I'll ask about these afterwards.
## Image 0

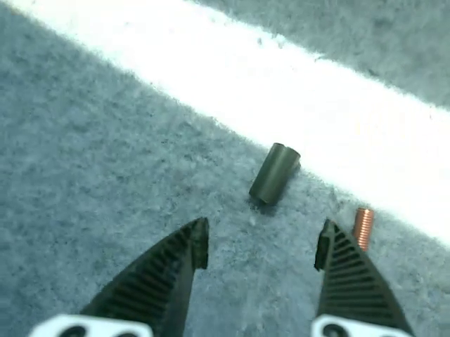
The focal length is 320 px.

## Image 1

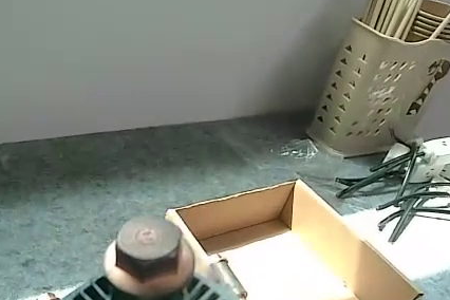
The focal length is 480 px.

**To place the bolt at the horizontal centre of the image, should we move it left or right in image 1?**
Right

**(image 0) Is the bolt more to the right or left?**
Right

